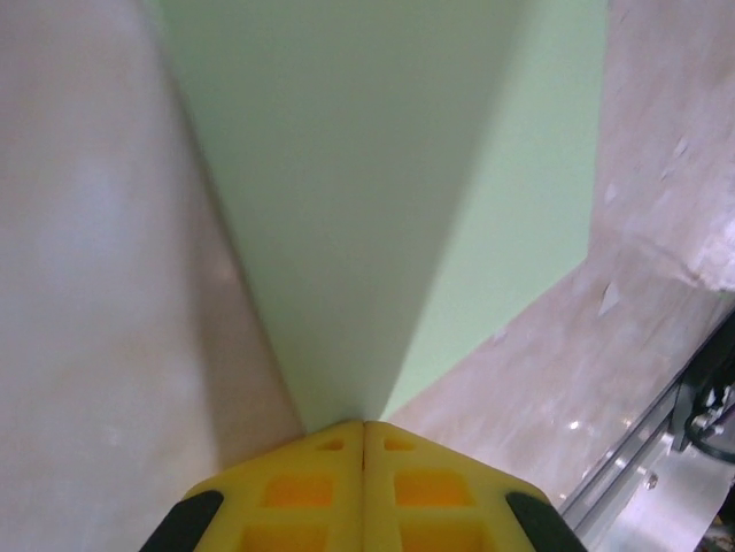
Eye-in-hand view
Operator: Looking at this photo, what's the depth of the point at (368, 406)?
Robot: 9.3 cm
Operator: Distance of the point at (371, 112) from the lens?
Robot: 7.0 cm
Operator: Pick the nearer of the point at (435, 438) and the point at (29, 535).
Robot: the point at (29, 535)
Operator: I want to know how far the point at (639, 281) is from the camera.
Robot: 17.0 cm
Operator: For this image, determine the depth of the point at (94, 386).
Robot: 5.8 cm
Operator: Estimate depth: the point at (405, 495).
Robot: 7.1 cm
